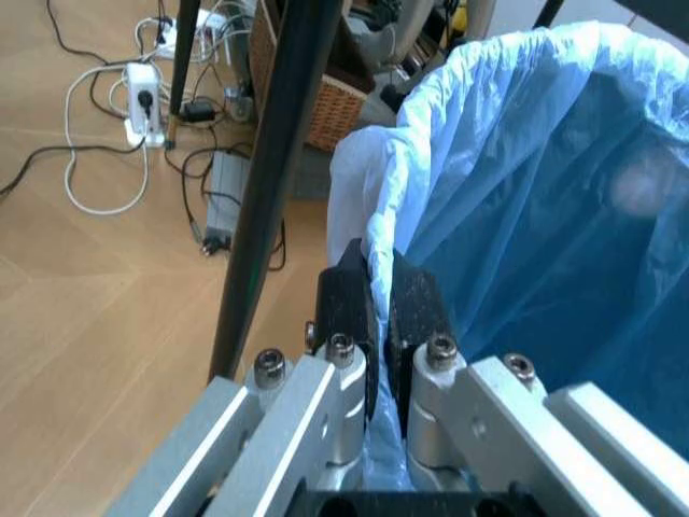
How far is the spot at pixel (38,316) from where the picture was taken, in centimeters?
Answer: Depth: 69.0 cm.
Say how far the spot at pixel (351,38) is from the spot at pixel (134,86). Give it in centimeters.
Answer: I'd say 67.5 cm.
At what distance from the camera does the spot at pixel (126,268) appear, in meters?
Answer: 0.811 m from the camera.
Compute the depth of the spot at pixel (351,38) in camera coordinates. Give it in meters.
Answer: It's roughly 1.176 m from the lens.
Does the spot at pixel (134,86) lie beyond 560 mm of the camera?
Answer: Yes
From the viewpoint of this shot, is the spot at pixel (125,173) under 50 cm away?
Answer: No
